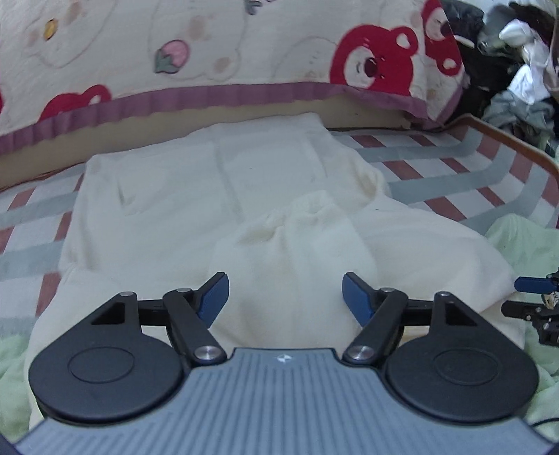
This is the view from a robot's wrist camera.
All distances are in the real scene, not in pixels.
The point at (122, 195) lies at a distance from the point at (277, 194) of about twenty-four centimetres.
The point at (210, 160) lies at a distance from the point at (66, 228) of about twenty-eight centimetres.
The point at (251, 39) lies at a distance from the point at (266, 129) of about nineteen centimetres.
The camera is separated from the point at (210, 160) by forty-three centimetres.
Judging by eye, the point at (391, 301) is nine centimetres from the camera.
The camera is separated from the point at (266, 129) by fifty-two centimetres.
Of the point at (251, 39) and the point at (122, 195), the one with the larger depth is the point at (251, 39).
The point at (277, 194) has a depth from the camera of thirty-nine centimetres.
